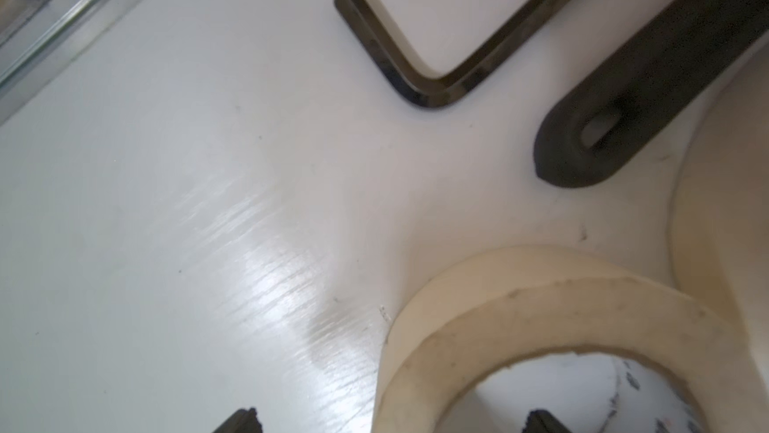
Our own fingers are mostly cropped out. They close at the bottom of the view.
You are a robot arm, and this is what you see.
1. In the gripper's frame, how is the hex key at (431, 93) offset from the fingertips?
Right by 0.5 in, up by 3.5 in and forward by 1.6 in
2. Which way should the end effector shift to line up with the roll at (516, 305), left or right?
Right
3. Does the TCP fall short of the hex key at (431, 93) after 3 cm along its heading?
Yes
